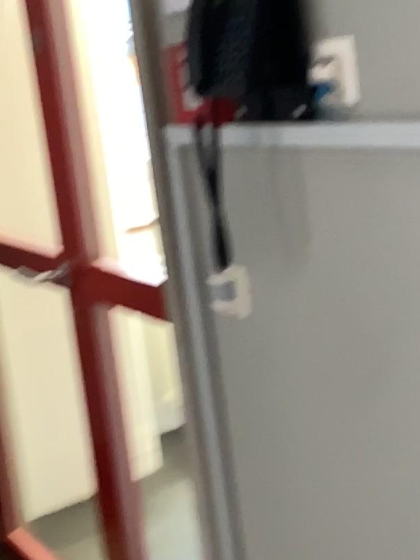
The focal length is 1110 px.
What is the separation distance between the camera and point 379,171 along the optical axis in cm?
144

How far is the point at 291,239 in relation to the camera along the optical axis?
5.46 feet

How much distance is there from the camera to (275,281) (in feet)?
5.67

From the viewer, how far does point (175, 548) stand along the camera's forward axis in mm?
3591

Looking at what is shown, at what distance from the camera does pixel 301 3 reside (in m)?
1.51

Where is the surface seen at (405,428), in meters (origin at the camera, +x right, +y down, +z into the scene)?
(0.26, 0.20, 1.51)

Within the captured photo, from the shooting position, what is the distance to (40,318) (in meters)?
3.80

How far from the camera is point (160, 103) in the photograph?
6.14 feet

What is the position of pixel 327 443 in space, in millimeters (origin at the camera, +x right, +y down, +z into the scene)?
(178, 247, 1697)

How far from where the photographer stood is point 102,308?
8.48ft

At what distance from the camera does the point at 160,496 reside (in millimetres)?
4042
